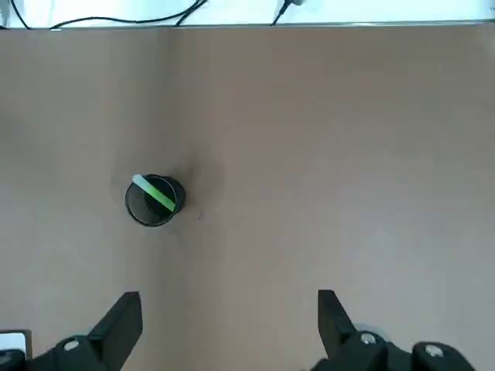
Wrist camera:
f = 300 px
### The gripper needs to line up with the pen @ x=155, y=193; what side-to-side move does that take (mm)?
left: 158 mm

### How deep is the pen @ x=155, y=193 relative to the fingertips, in the gripper's pointing direction (mm)?
374 mm

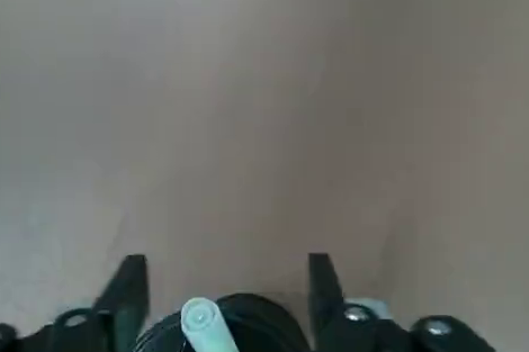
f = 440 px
### The gripper needs to line up with the green pen @ x=212, y=346; what side-to-side move does that take (mm)?
left: 8 mm

### How deep is the green pen @ x=212, y=346 relative to the fingertips, in the gripper's pointing direction (mm)?
9 mm

